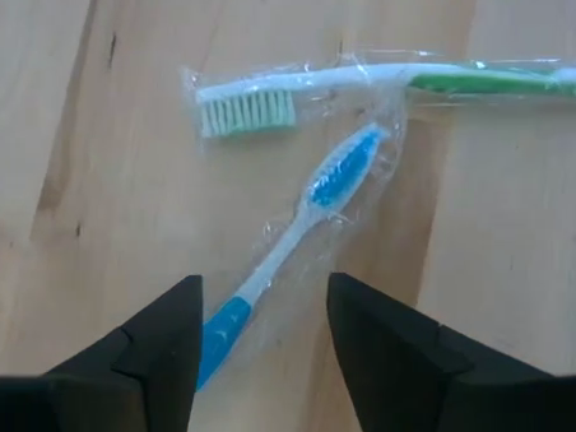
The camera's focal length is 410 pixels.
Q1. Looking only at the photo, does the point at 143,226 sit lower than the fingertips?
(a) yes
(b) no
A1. (b)

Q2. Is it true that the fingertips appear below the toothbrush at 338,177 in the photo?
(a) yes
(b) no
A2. (a)

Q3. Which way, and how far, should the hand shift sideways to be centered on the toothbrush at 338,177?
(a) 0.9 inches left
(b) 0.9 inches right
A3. (b)

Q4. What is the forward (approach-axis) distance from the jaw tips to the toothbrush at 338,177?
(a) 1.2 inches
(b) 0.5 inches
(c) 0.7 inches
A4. (a)

